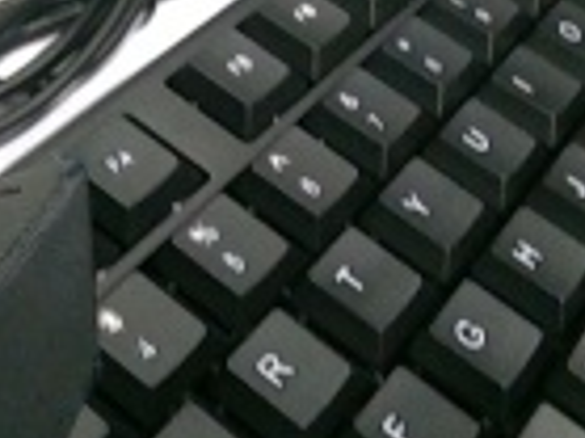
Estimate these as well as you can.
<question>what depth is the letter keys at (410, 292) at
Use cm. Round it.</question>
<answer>14</answer>
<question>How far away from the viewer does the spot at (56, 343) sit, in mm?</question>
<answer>88</answer>
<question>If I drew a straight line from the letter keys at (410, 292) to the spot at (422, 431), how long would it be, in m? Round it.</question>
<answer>0.02</answer>
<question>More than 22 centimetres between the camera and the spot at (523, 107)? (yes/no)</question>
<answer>No.</answer>
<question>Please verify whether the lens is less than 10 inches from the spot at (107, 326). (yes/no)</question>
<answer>Yes.</answer>
